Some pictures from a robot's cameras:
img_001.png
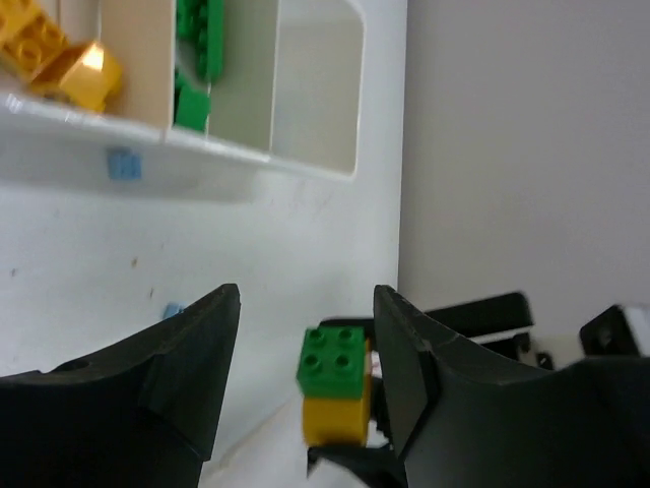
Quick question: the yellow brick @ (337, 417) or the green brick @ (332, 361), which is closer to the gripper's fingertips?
green brick
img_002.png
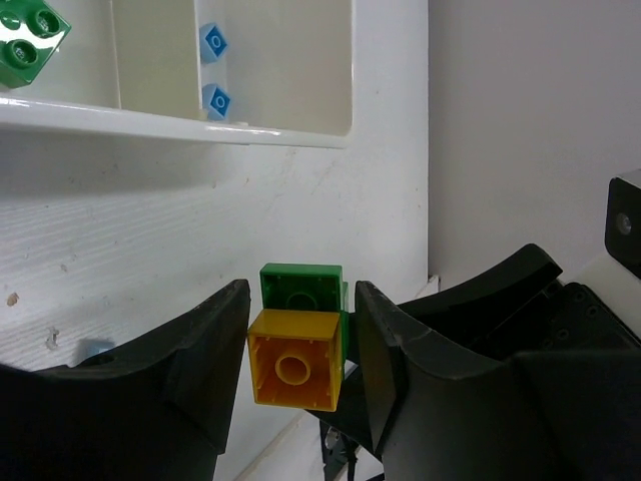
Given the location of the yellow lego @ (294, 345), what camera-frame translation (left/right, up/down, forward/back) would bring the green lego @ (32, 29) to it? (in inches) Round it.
right 4, down 5, back 0
